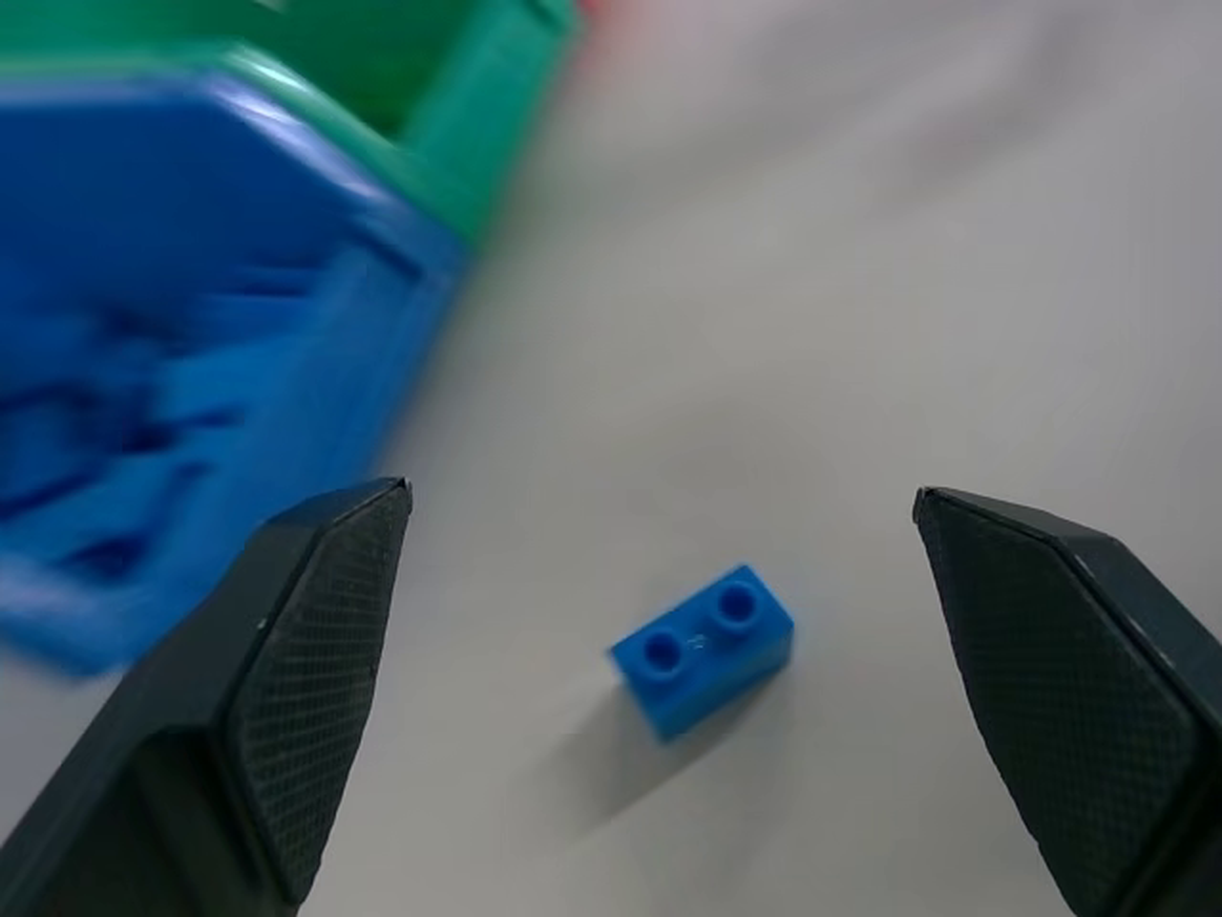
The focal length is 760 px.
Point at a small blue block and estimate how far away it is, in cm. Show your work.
Location: (728, 639)
Edges: (637, 696), (779, 604)
Size in pixels = sqrt((779 - 637)^2 + (696 - 604)^2) = 169 px
Actual size ≈ 3.2 cm
Depth = focal length * actual size / size in pixels = 760 * 3.2 / 169 = 14.4 cm
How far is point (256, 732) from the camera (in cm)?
6.0
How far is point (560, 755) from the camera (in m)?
0.143
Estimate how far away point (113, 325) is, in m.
0.228
